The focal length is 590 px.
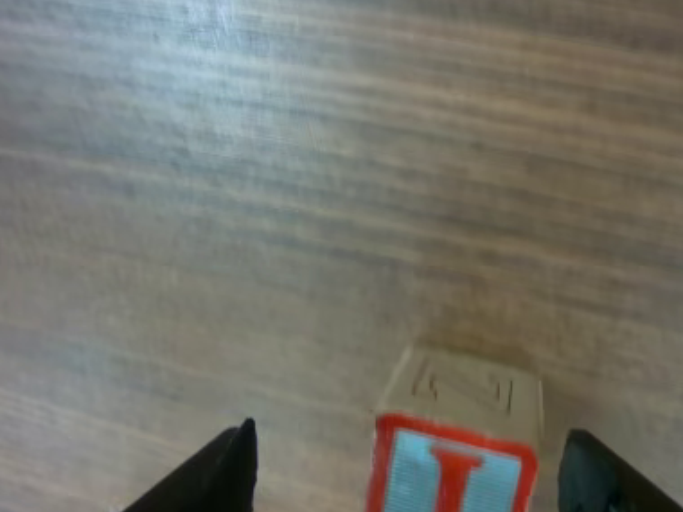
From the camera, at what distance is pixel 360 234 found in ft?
0.424

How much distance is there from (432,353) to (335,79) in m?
0.063

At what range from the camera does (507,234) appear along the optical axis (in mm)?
119

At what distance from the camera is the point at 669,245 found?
0.109 m

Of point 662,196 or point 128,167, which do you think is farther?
point 128,167

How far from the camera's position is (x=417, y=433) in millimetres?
104

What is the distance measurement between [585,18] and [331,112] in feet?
0.177

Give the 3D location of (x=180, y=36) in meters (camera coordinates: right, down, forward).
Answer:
(-0.035, -0.048, 0.131)

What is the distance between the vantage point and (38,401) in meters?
0.171

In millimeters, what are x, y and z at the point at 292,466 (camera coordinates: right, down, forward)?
(-12, 53, 150)

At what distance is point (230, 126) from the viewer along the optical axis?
0.133 meters

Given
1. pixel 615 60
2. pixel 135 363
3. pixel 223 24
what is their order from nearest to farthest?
pixel 615 60 < pixel 223 24 < pixel 135 363

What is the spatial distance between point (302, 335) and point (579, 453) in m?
0.073

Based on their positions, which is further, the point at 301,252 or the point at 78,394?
the point at 78,394

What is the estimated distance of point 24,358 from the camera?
16.8 centimetres

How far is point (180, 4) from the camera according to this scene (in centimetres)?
13.0

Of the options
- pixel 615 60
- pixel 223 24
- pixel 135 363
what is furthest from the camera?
pixel 135 363

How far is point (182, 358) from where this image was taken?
0.499ft

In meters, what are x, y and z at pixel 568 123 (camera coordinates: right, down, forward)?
(0.045, -0.026, 0.110)

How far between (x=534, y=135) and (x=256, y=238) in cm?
6.6

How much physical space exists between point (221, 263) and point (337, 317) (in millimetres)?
30

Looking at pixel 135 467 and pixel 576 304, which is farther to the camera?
pixel 135 467

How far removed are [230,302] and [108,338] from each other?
3.8cm
